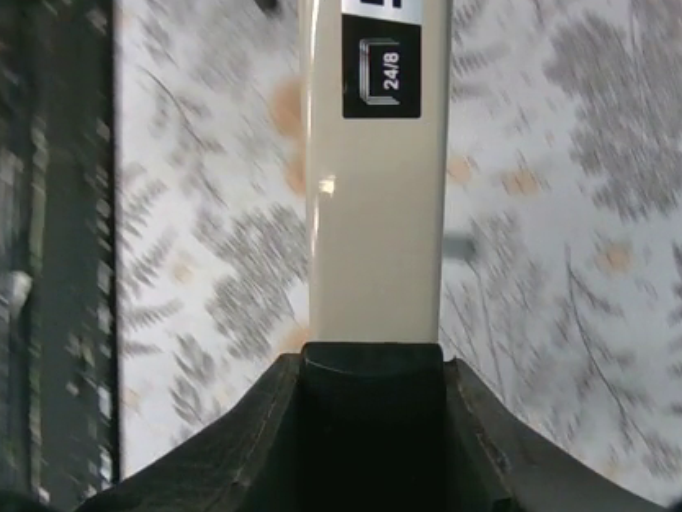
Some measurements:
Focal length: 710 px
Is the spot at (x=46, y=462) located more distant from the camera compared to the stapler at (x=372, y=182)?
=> Yes.
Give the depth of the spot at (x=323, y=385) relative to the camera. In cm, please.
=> 12.7cm.
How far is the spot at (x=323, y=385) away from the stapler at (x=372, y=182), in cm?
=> 3.7cm.
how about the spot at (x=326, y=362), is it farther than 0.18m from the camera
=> No.
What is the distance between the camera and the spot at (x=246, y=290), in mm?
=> 389mm.
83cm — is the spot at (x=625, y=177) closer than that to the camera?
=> Yes.
